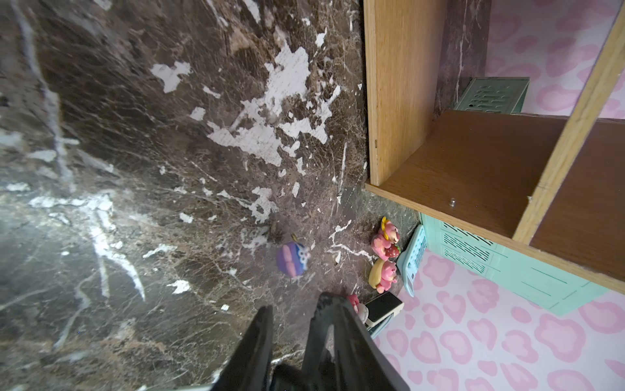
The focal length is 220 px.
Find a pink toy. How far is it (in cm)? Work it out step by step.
Pixel: (382, 243)
Opposite edges: (380, 257), (395, 226)
Apparent size = sqrt((395 - 380)^2 + (257 - 226)^2) = 34 px
Actual size ≈ 5.5 cm
Depth = focal length * actual size / apparent size = 220 * 5.5 / 34 = 35.6 cm
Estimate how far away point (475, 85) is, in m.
0.451
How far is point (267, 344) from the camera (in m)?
0.085
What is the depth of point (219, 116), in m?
0.155
